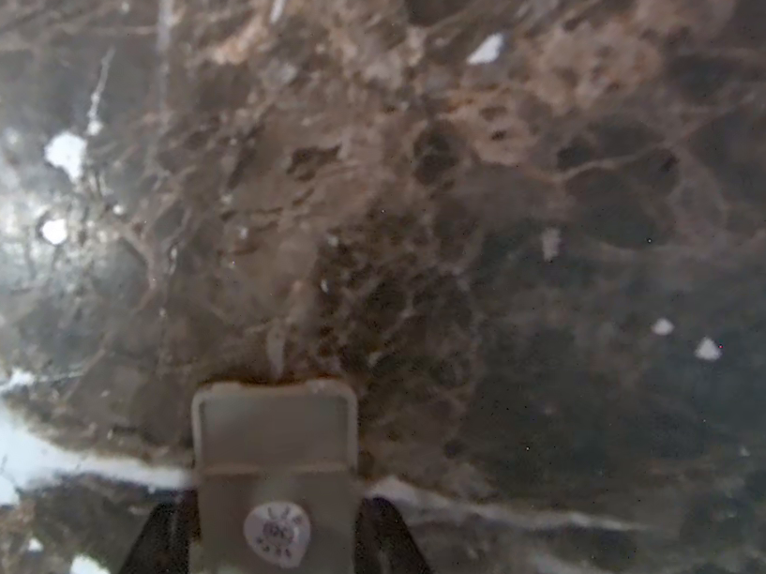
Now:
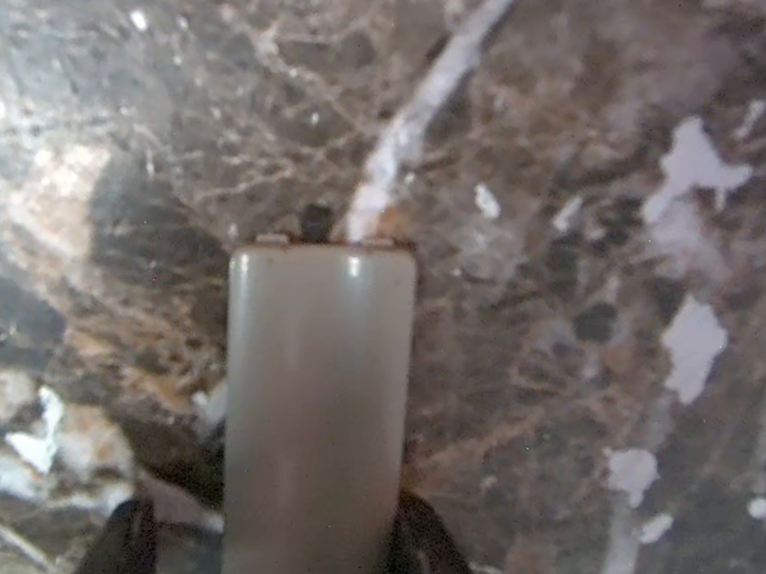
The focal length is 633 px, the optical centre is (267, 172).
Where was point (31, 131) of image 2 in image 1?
out of view
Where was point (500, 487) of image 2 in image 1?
out of view
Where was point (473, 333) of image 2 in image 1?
out of view
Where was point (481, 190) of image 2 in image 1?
out of view
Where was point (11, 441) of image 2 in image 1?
out of view
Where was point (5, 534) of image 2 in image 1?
out of view
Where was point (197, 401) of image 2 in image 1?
out of view
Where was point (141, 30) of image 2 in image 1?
out of view
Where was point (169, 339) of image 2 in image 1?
out of view
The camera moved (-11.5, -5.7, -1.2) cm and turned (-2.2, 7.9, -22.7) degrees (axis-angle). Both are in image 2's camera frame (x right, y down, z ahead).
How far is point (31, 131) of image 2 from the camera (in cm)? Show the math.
Match in image 1: out of view, so can't triangulate
Estimated depth ≈ 7.8 cm
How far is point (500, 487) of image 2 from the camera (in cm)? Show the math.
Match in image 1: out of view, so can't triangulate
Estimated depth ≈ 9.4 cm
